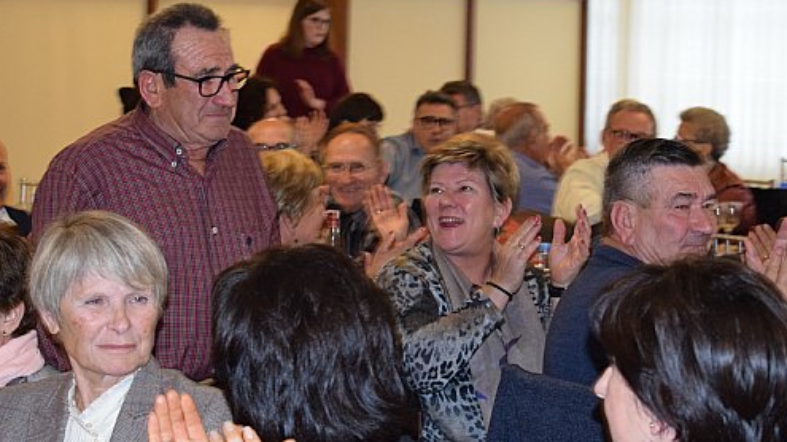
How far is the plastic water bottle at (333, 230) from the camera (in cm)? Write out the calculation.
Edge pixels: (332, 209), (332, 246)
Physical span ≈ 13.2 cm
Span in pixels = 246 - 209 = 37 px
Focal length ≈ 1490 px
Depth = focal length * physical span / span in pixels = 1490 * 13.2 / 37 = 531.6 cm
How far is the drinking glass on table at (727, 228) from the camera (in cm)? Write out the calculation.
Edge pixels: (730, 202), (727, 255)
Physical span ≈ 25.1 cm
Span in pixels = sqrt((730 - 727)^2 + (255 - 202)^2) = 53 px
Depth = focal length * physical span / span in pixels = 1490 * 25.1 / 53 = 705.6 cm
